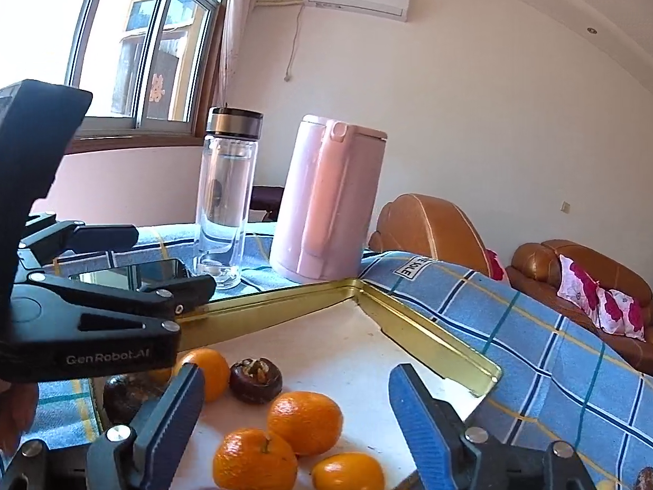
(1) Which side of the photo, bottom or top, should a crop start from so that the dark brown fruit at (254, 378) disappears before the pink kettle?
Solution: Bottom.
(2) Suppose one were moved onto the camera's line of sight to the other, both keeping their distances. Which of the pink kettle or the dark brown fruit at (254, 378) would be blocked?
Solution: The pink kettle.
